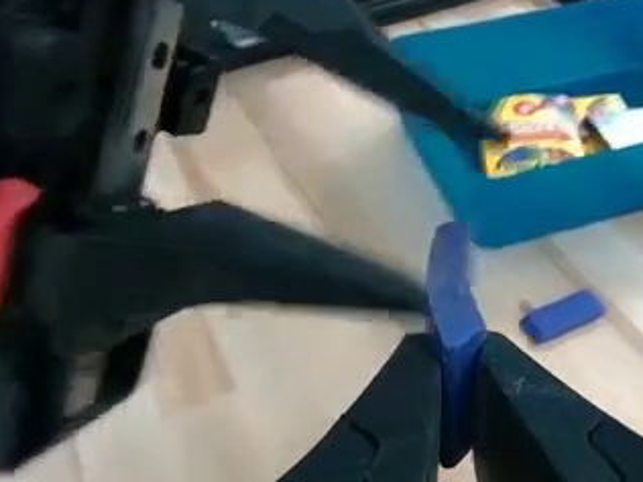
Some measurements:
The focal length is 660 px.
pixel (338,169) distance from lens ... 51.1 cm
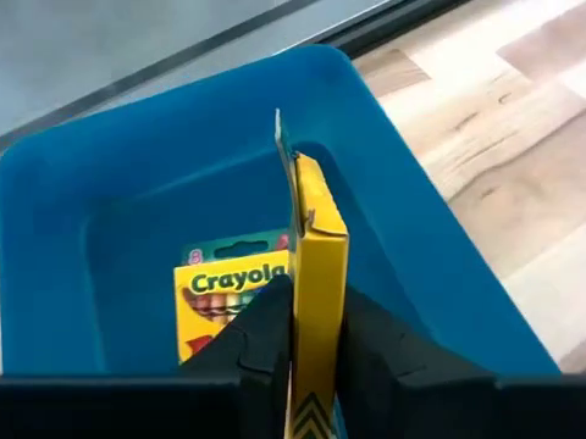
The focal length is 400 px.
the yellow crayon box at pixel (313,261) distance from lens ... 7.7 cm
